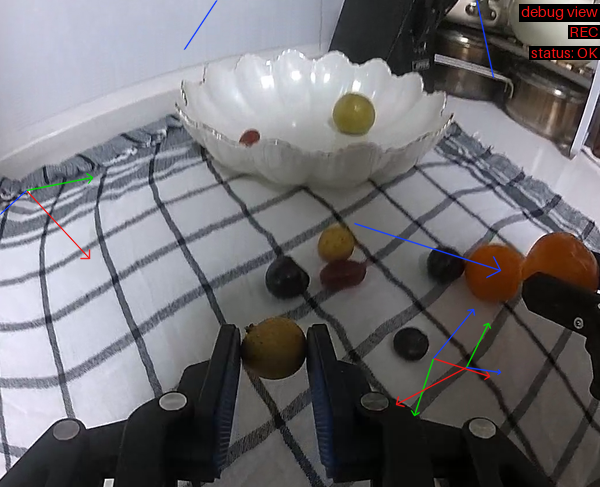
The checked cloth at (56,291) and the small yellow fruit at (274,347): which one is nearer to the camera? small yellow fruit
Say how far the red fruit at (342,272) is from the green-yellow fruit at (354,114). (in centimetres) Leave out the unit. 20.7
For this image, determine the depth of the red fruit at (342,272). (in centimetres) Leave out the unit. 24.2
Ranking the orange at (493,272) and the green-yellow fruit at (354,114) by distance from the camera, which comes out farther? green-yellow fruit
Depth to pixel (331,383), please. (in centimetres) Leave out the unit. 8.4
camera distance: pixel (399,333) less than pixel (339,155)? Yes
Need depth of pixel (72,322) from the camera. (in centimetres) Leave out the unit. 21.4
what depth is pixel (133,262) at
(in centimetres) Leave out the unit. 25.9
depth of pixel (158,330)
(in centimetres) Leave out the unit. 21.6
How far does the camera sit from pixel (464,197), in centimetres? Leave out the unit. 32.8
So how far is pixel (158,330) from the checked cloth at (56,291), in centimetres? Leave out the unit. 10.3
